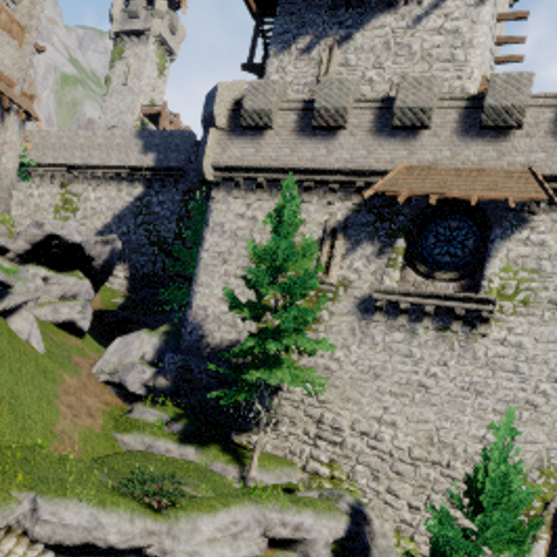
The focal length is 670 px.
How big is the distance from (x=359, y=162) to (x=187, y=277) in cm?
1868

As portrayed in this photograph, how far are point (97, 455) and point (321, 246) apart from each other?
12.3 meters

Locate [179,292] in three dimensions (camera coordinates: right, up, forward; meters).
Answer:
(-5.45, -0.76, 36.65)

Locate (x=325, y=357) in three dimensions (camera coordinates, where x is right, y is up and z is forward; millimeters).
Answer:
(1751, -3183, 27298)

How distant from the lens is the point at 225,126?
3028 centimetres

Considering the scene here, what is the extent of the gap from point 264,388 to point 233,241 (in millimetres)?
7899

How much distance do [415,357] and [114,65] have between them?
6213 cm

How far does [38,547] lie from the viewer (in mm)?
15075

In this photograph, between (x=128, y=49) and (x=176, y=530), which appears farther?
(x=128, y=49)

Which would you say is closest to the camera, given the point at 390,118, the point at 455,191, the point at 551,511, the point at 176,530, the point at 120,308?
the point at 176,530

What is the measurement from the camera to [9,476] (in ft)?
53.0

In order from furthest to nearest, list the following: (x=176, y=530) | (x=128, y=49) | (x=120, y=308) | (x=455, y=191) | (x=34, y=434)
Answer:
(x=128, y=49)
(x=120, y=308)
(x=455, y=191)
(x=34, y=434)
(x=176, y=530)

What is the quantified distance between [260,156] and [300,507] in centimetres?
1526

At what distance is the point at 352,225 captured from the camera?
28.3m

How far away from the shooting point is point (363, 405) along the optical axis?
86.9ft

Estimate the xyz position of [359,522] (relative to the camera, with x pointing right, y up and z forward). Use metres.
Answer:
(2.56, -7.76, 21.26)

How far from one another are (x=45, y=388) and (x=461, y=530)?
14.6 meters

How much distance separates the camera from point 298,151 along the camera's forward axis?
95.7 ft

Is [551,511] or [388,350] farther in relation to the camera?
[388,350]

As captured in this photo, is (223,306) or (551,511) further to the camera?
(223,306)

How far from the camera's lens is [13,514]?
1450cm

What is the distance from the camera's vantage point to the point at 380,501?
24777mm

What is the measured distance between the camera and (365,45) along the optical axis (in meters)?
36.0
